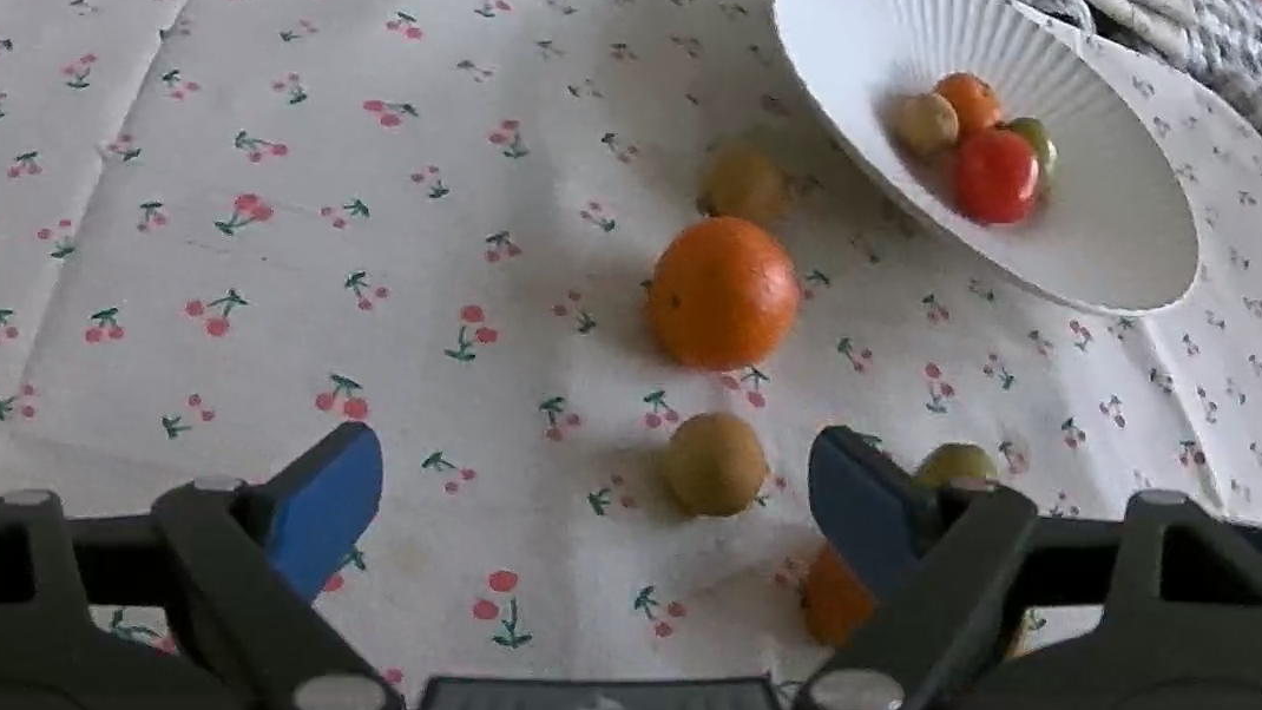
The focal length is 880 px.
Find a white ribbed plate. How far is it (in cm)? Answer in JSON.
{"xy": [867, 27], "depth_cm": 37.4}
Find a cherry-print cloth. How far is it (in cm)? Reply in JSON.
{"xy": [113, 177], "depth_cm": 23.9}
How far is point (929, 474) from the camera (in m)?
0.226
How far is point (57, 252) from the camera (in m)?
0.215
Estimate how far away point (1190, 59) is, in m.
0.507
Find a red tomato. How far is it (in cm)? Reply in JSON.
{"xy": [998, 171], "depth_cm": 31.9}
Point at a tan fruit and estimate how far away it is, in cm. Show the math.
Pixel: (716, 459)
Edges: (662, 464), (766, 464)
Span in the image = 766 - 662 = 104 px
Actual span ~ 2.6 cm
Depth = focal length * actual span / span in the image = 880 * 2.6 / 104 = 22.0 cm
